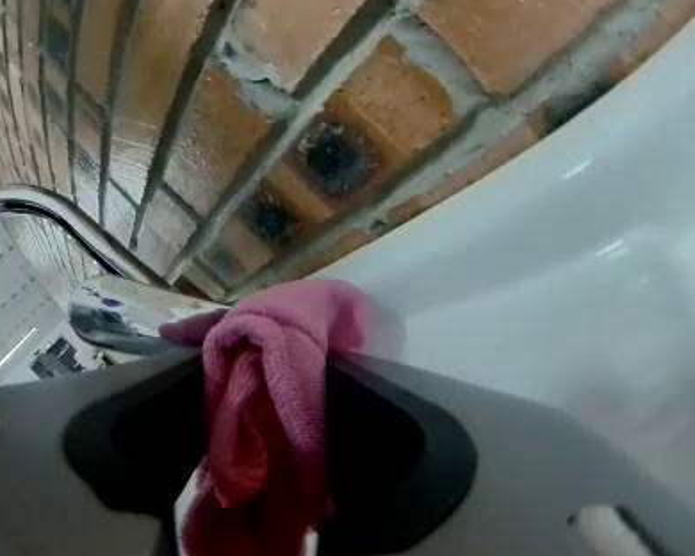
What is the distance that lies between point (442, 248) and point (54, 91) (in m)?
0.347

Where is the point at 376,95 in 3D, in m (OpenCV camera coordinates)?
(0.016, -0.074, 0.097)

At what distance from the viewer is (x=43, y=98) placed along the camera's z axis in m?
0.121

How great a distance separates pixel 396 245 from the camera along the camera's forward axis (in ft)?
0.474

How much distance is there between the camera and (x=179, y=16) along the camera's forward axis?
0.076 meters

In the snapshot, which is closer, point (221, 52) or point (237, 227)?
point (221, 52)

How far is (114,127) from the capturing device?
0.134m

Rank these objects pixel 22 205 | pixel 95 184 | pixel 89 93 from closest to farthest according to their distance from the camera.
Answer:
pixel 22 205, pixel 89 93, pixel 95 184

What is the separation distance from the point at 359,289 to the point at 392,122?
89 millimetres

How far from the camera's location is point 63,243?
39.4 cm

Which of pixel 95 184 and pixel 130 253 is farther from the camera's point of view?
pixel 95 184

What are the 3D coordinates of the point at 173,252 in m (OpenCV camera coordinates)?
(-0.171, -0.020, 0.231)

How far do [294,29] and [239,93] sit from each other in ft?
0.144

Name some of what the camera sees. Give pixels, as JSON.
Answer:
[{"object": "pink cloth", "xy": [266, 453]}]

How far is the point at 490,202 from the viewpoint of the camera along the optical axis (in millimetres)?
111

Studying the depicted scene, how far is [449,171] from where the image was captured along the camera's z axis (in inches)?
4.56

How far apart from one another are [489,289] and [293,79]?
0.404ft

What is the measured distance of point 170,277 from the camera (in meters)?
0.274
